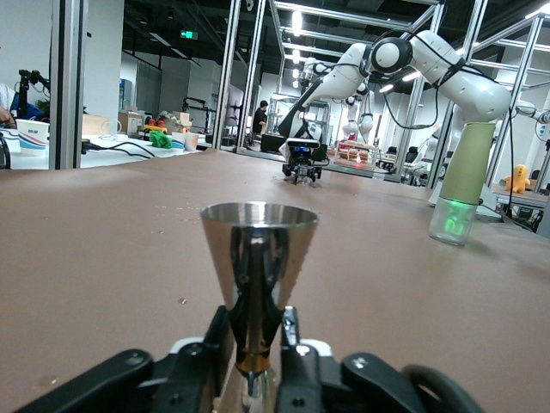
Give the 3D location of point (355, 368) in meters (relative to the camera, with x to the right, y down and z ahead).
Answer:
(0.025, 0.051, 0.106)

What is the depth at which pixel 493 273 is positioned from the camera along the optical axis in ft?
1.68

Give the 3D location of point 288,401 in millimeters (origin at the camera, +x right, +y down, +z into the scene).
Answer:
(3, 49, 85)

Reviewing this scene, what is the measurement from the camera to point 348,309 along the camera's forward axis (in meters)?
0.32

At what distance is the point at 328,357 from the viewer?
0.404 ft

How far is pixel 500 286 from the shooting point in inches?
18.07

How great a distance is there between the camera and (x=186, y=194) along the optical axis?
66.9 cm

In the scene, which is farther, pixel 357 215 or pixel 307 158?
pixel 307 158

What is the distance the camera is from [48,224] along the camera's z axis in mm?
396

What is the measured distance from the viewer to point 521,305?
0.41m

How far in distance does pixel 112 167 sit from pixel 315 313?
701 millimetres

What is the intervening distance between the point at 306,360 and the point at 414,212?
3.042 feet

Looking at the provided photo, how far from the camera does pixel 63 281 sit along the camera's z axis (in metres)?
0.28

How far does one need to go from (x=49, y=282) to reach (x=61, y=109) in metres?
0.42

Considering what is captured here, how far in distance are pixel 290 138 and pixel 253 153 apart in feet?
3.92

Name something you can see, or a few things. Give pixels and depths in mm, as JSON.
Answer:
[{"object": "jigger", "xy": [258, 249], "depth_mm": 111}]

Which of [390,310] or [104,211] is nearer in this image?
[390,310]

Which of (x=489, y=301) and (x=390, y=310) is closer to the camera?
(x=390, y=310)
